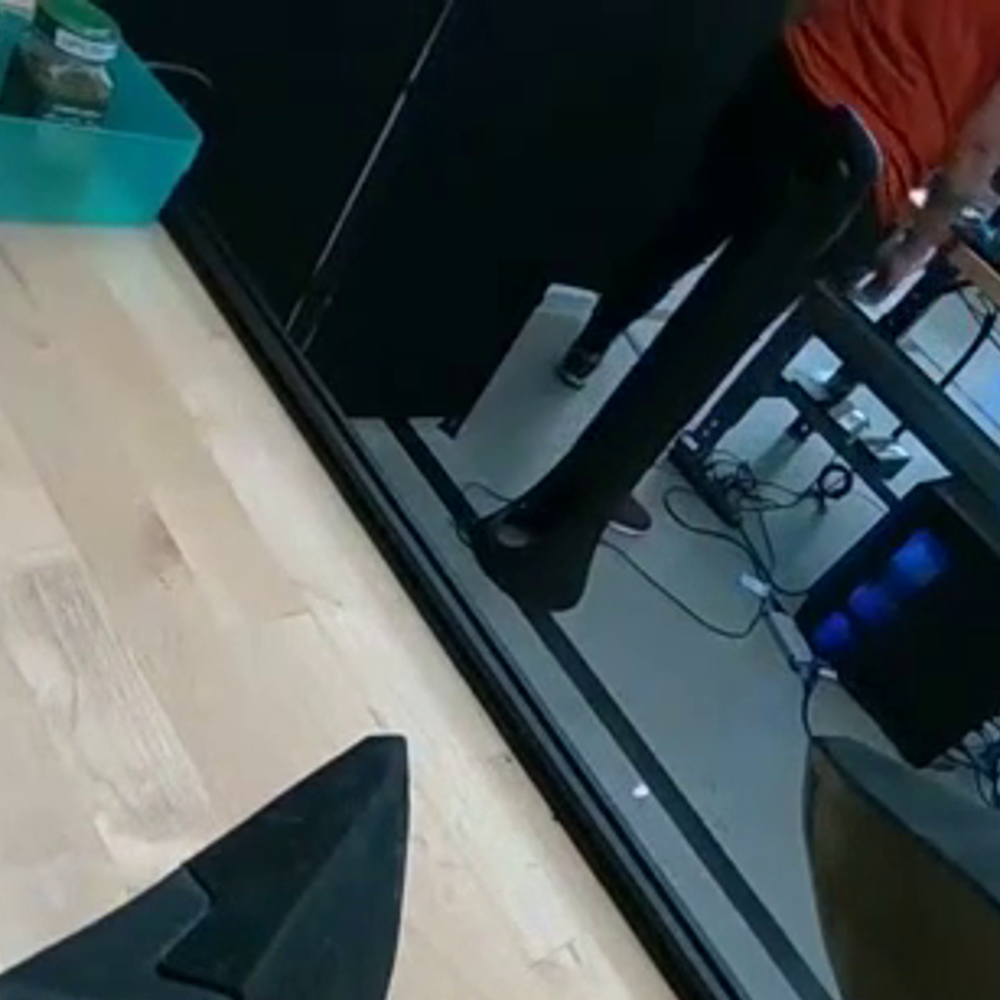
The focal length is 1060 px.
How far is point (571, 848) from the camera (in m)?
0.501
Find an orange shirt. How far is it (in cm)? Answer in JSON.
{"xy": [900, 60], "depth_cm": 154.2}
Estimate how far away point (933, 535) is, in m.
2.273
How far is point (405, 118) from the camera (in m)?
1.560
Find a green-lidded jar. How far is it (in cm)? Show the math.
Position in the image: (60, 83)
Endpoints: (17, 53), (104, 66)
Apparent size = √((104 − 17)² + (66 − 53)²) = 88 px
Real size ≈ 4.5 cm
Depth = focal length × real size / apparent size = 1060 × 4.5 / 88 = 54.2 cm
